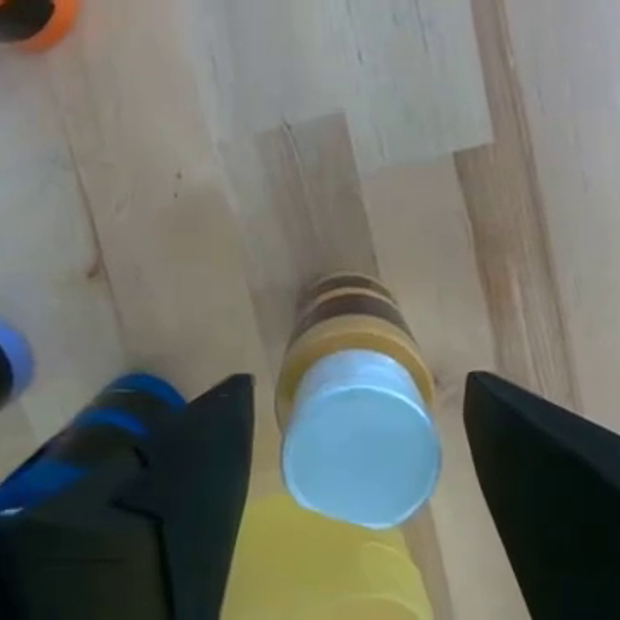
### I need to know whether the white cap at <357, 450> is less than 0.3 inches from the hand's fingertips. Write 1 for yes and 0 for no.
0

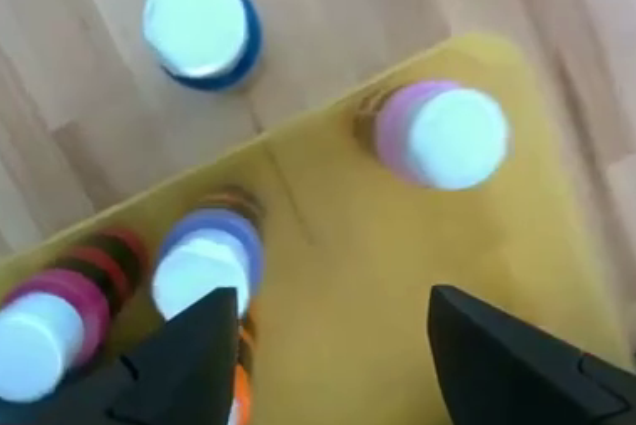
### I need to know whether the flat yellow tray at <519, 262> is less than 20 inches from the hand's fingertips. Write 1 for yes and 0 for no.
1

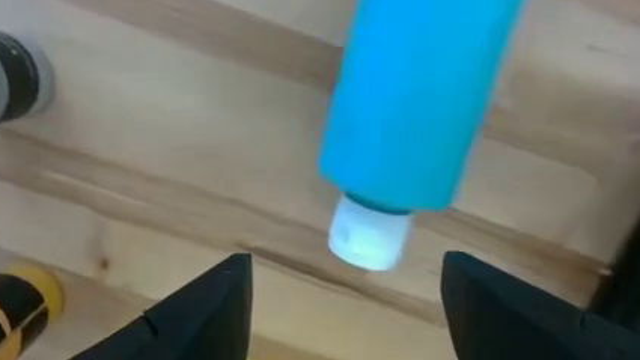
### I need to know whether the blue bottle at <437, 62> is less than 1.3 inches from the hand's fingertips. Write 1 for yes and 0 for no.
0

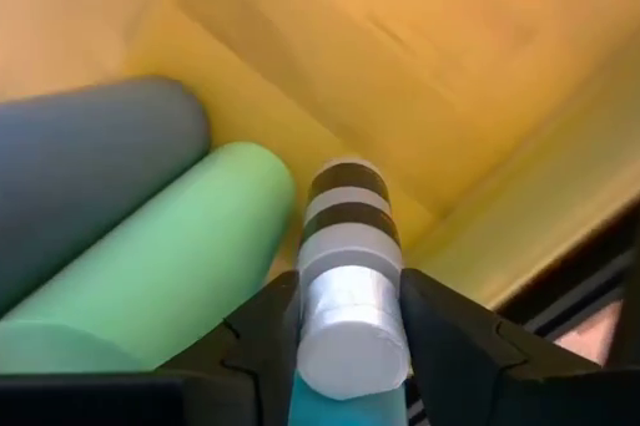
### I need to know whether the grey-blue bottle at <48, 187> is less than 4.9 inches from the hand's fingertips. Write 1 for yes and 0 for no.
1

